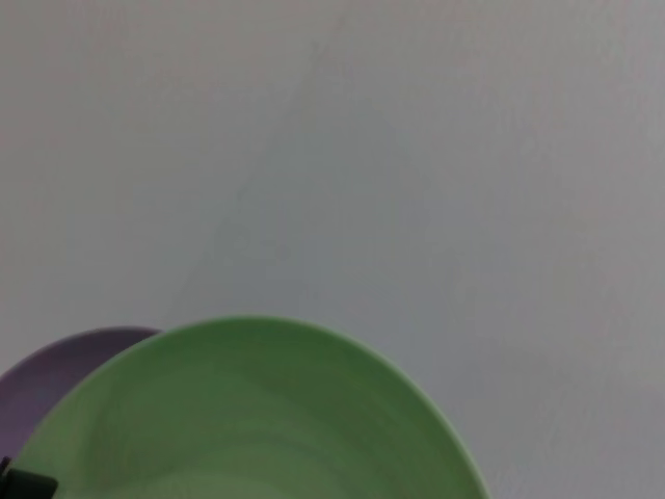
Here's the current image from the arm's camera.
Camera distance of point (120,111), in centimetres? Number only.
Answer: 65.2
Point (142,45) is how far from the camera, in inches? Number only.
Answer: 26.3
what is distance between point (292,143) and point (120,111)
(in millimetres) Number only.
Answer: 184
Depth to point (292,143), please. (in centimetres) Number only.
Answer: 62.9
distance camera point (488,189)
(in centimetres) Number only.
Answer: 57.9
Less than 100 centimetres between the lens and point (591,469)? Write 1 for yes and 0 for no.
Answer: 1
